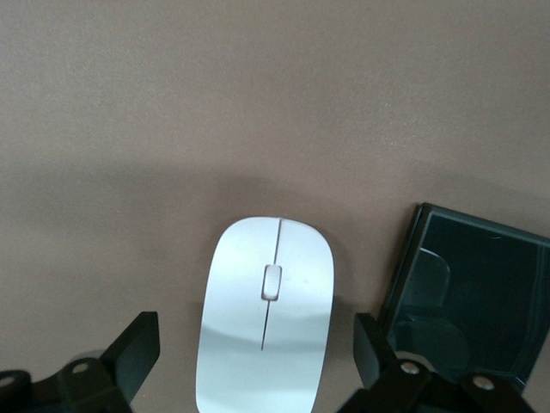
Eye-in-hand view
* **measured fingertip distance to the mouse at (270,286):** 3.9 cm
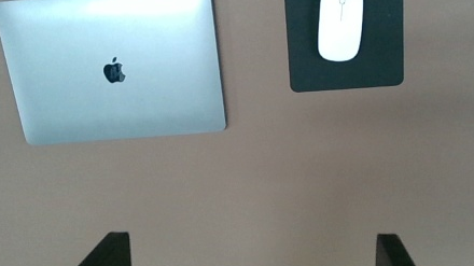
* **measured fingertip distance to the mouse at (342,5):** 44.3 cm
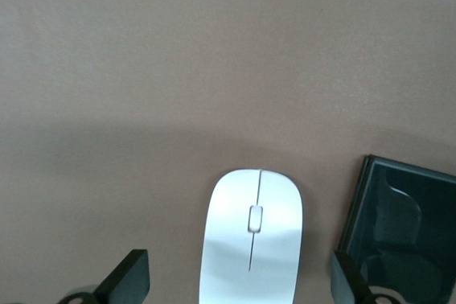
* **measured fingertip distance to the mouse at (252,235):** 2.1 cm
